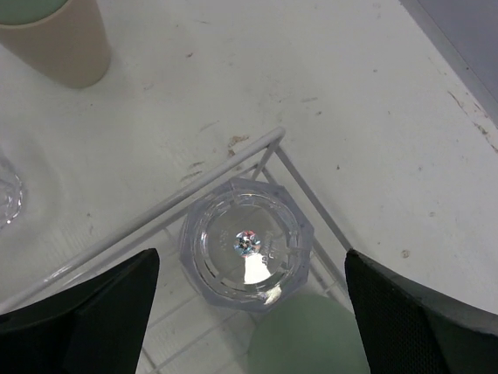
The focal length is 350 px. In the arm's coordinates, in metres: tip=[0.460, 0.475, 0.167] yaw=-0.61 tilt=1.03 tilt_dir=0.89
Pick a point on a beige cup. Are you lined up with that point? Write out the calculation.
Beige cup: at (65, 45)
Spot straight below the gripper: (239, 229)
Gap right in the image ≈ -0.120 m
Gap up in the image ≈ 0.131 m
Image right, in the arm's axes = (cos(yaw), sin(yaw)) = (cos(-0.61), sin(-0.61)) = (0.820, -0.573)
Image up, in the arm's axes = (-sin(yaw), cos(yaw)) = (0.573, 0.820)
Move = gap right × image right + gap up × image up = -0.120 × (0.820, -0.573) + 0.131 × (0.573, 0.820) = (-0.023, 0.176) m
Target = tip + move = (0.460, 0.475) + (-0.023, 0.176) = (0.437, 0.651) m
Distance to move = √((-0.023)² + 0.176²) = 0.177 m
Lined up (within 0.02 m)? 0.177 ≥ 0.02, so no
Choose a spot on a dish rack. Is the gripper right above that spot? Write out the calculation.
Dish rack: at (195, 344)
Spot straight below the gripper: (239, 229)
Gap right in the image ≈ -0.023 m
Gap up in the image ≈ -0.093 m
Image right, in the arm's axes = (cos(yaw), sin(yaw)) = (cos(-0.61), sin(-0.61)) = (0.820, -0.573)
Image up, in the arm's axes = (-sin(yaw), cos(yaw)) = (0.573, 0.820)
Move = gap right × image right + gap up × image up = -0.023 × (0.820, -0.573) + (-0.093) × (0.573, 0.820) = (-0.072, -0.063) m
Target = tip + move = (0.460, 0.475) + (-0.072, -0.063) = (0.388, 0.412) m
Distance to move = √((-0.072)² + (-0.063)²) = 0.096 m
Lined up (within 0.02 m)? 0.096 ≥ 0.02, so no
